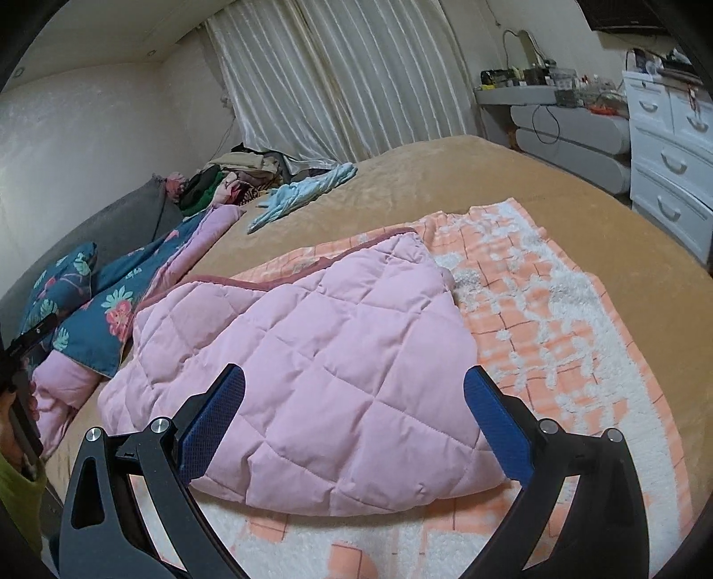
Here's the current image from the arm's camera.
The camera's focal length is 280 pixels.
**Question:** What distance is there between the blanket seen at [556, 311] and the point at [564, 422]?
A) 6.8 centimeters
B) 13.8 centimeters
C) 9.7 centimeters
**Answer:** B

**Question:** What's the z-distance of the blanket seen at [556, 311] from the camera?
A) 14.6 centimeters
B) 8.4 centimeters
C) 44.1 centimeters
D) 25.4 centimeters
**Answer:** D

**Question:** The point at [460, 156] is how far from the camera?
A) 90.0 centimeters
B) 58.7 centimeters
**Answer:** A

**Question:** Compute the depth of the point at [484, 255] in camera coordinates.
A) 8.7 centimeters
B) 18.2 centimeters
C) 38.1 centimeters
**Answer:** C

